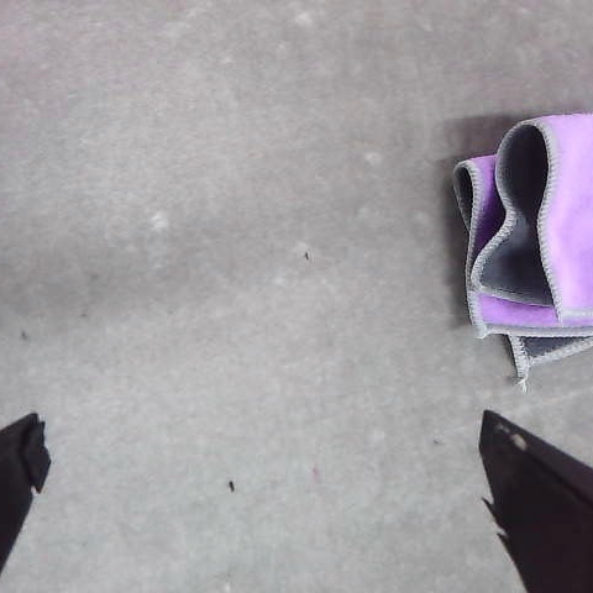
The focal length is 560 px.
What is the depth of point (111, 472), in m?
0.271
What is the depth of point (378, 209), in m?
0.318
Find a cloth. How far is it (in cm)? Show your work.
Pixel: (555, 236)
Edges: (547, 116), (547, 360)
Span in the image = 360 - 116 = 244 px
Actual span ~ 13.1 cm
Depth = focal length * actual span / span in the image = 560 * 13.1 / 244 = 30.1 cm
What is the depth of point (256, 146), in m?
0.309
